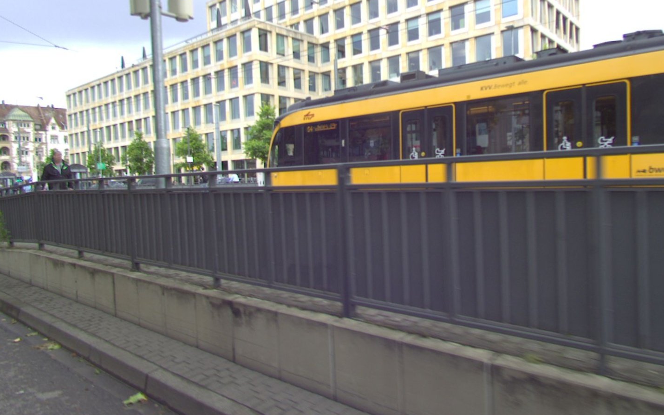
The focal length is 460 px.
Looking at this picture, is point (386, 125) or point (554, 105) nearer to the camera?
point (554, 105)

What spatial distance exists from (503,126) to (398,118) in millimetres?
3005

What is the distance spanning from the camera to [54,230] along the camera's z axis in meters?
6.15

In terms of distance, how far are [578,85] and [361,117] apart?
5387mm

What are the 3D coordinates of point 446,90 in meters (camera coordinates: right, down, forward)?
(2.71, -2.70, 10.79)

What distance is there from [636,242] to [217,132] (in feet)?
163

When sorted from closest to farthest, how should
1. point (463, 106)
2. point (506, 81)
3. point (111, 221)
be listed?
point (111, 221) < point (506, 81) < point (463, 106)

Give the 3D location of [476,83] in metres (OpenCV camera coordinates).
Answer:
(3.28, -2.74, 10.32)

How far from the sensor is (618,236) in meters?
1.90

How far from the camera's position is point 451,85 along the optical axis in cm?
1073

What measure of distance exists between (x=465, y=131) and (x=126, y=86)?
249 ft

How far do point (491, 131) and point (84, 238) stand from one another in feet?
26.8

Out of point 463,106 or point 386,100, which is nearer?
point 463,106

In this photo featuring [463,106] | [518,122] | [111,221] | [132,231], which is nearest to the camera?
[132,231]

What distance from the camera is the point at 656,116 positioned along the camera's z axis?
811 cm

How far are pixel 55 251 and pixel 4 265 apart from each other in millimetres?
1558

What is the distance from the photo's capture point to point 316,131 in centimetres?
1360

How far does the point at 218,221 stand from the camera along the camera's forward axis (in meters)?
3.71

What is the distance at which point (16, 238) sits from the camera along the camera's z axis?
7.32m

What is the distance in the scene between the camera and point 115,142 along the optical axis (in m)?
79.2

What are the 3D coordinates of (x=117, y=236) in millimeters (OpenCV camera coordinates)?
(-2253, 285, 4929)

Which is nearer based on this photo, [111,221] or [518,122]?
[111,221]

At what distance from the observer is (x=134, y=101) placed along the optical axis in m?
73.3
